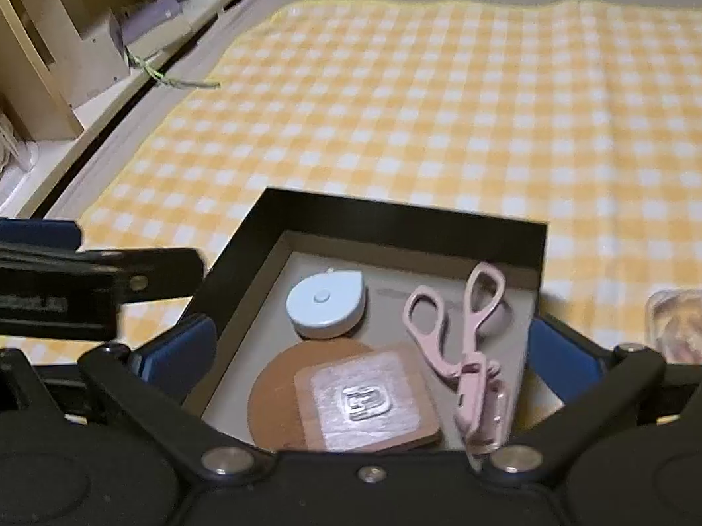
(1) Across the image, toward the round cork coaster located at [276, 390], which way does the black open box located at [399, 213] need to go? Left or right?
Solution: Left.
(2) Is the width of the pale blue tape measure too great for fingers that open to 2 cm?
Solution: Yes.
(3) Imagine sliding the pale blue tape measure located at [327, 305] to where the square wooden coaster located at [369, 400] is: how far left/right, up/down and forward/back does it go, by the camera's axes?
Solution: 2.9 cm to the right, 4.3 cm down and 6.0 cm back.
(4) The black open box located at [399, 213] remains still. In the picture, must the square wooden coaster located at [369, 400] travel down or up to get to it?
Solution: Up.
(5) To land on the black open box located at [399, 213], should the round cork coaster located at [276, 390] move up or down on screen?
Solution: Up.
